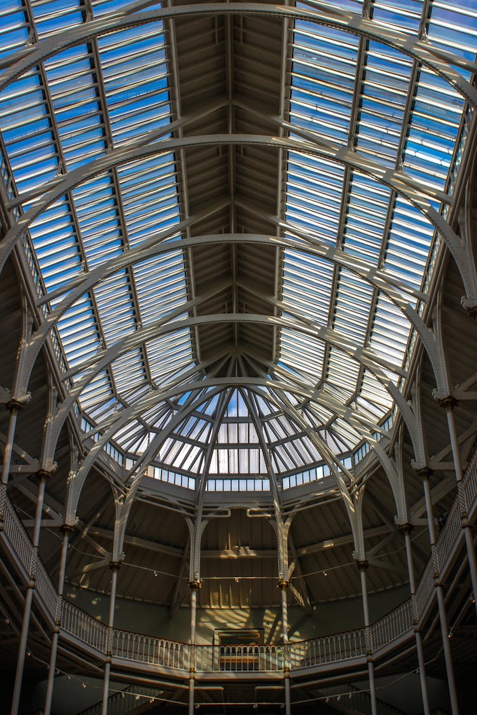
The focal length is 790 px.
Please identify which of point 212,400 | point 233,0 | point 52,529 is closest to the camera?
point 233,0

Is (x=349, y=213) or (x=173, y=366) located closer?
(x=349, y=213)

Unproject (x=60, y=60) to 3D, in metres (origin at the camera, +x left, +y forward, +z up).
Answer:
(4.87, 21.50, 8.11)

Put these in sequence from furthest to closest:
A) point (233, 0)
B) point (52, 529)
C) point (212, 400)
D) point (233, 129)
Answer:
1. point (212, 400)
2. point (52, 529)
3. point (233, 129)
4. point (233, 0)

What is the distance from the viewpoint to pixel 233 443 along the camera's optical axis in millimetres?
42094

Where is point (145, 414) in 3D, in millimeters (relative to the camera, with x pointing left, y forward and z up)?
(4695, 39938, -2904)

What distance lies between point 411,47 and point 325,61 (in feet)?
14.9

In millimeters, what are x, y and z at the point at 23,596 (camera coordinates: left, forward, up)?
(6709, 24531, -7452)

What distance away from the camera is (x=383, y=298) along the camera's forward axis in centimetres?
2939

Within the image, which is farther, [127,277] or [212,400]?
[212,400]

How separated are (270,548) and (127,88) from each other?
25565 mm

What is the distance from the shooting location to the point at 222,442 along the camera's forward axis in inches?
1660

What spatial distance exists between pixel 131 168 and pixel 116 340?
30.6ft

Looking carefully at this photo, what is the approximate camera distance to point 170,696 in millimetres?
35062

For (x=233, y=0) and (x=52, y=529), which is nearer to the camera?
(x=233, y=0)

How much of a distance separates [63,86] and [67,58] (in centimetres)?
82

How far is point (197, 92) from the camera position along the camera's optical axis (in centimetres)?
2486

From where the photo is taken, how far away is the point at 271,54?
23250mm

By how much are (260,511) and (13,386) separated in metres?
20.0

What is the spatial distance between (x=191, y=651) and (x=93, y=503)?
794 centimetres

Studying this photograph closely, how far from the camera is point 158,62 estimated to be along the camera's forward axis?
23.2 metres

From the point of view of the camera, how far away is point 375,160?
2481 cm

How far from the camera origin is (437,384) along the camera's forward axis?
75.3 feet
